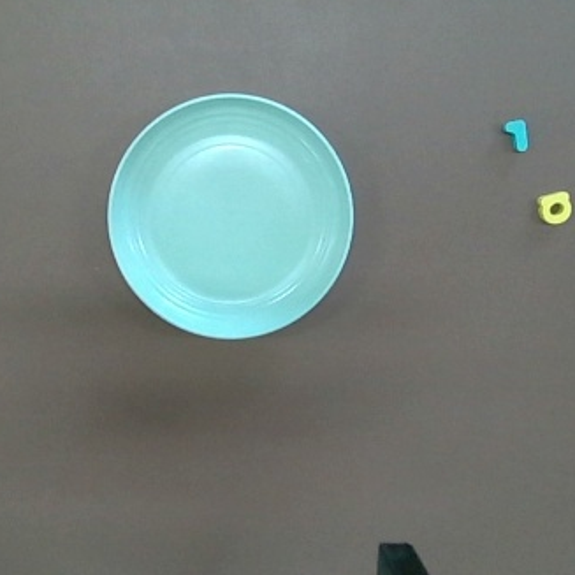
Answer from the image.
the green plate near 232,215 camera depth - 57 cm.
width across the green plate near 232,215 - 20 cm.
